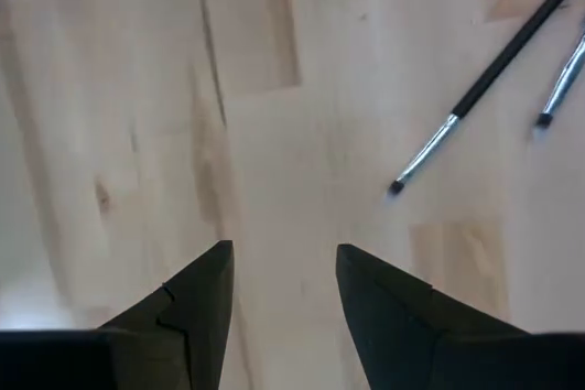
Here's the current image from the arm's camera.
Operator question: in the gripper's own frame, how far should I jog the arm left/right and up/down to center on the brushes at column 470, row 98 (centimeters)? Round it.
9 to the right, 4 up
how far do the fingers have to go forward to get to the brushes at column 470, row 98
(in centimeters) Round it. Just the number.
8
